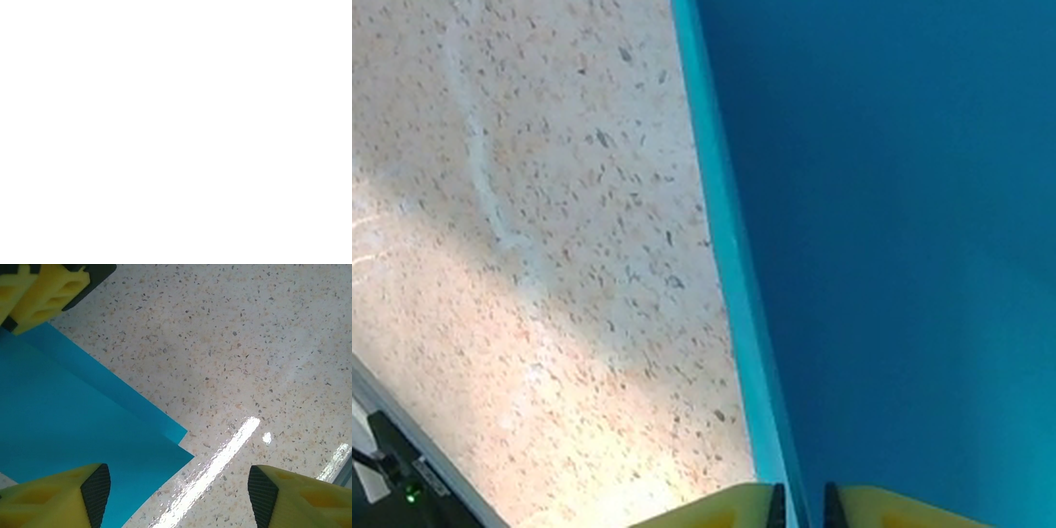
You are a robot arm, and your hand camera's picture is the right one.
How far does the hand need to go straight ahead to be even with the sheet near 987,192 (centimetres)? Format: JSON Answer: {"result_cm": 2.7}
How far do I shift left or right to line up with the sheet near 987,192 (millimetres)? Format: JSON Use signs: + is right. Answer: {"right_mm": 25}
